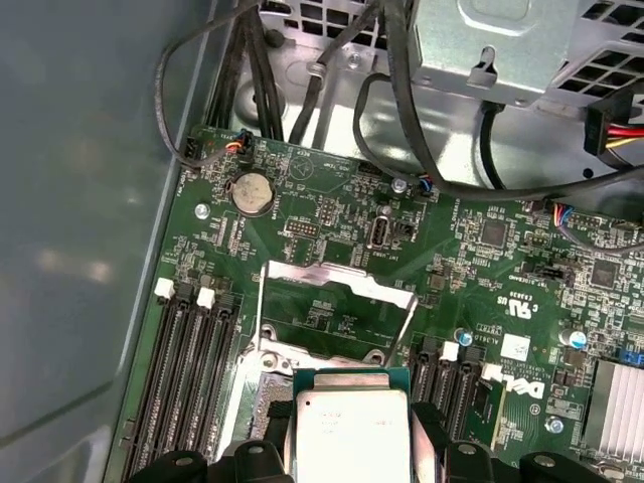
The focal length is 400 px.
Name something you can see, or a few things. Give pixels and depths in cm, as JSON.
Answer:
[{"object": "cpu", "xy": [349, 434], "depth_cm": 14.6}]

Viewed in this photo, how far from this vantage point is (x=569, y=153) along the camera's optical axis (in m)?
0.215

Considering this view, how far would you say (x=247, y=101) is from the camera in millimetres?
221

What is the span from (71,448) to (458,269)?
192 mm

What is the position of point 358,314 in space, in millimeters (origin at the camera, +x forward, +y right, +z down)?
(199, 19, 33)

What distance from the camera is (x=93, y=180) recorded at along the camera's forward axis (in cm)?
14.0

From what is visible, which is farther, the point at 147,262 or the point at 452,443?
the point at 147,262

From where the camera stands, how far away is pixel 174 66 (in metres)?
0.178

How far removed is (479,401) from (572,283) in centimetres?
7.5

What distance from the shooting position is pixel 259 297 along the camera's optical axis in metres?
0.192

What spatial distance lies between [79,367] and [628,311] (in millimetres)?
254

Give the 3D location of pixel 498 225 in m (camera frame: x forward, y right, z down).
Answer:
(0.200, 0.090, -0.011)

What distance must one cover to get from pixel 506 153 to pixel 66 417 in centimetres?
24.0

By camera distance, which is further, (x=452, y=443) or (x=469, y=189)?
(x=469, y=189)

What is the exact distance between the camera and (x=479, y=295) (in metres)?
0.199

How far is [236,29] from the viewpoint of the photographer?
0.731ft

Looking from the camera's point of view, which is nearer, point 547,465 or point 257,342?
point 547,465

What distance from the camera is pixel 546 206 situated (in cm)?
18.7
